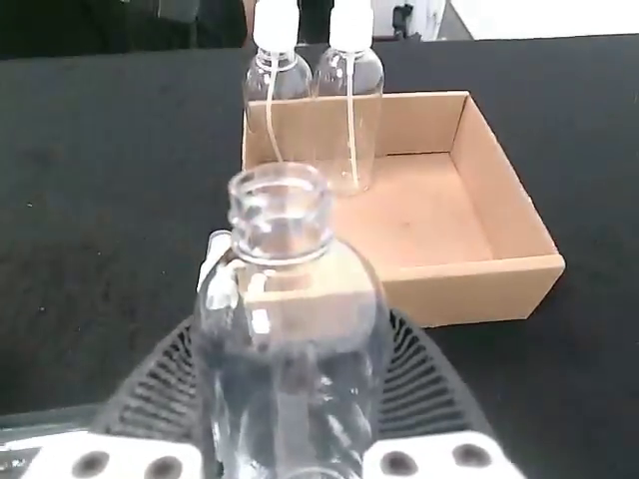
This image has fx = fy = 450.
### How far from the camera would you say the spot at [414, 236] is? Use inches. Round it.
11 inches

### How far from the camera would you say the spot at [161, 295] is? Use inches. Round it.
10 inches

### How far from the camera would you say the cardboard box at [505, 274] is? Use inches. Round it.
9 inches

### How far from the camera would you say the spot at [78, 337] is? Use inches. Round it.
10 inches

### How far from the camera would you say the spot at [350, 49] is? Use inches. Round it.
10 inches

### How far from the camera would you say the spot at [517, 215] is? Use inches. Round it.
10 inches

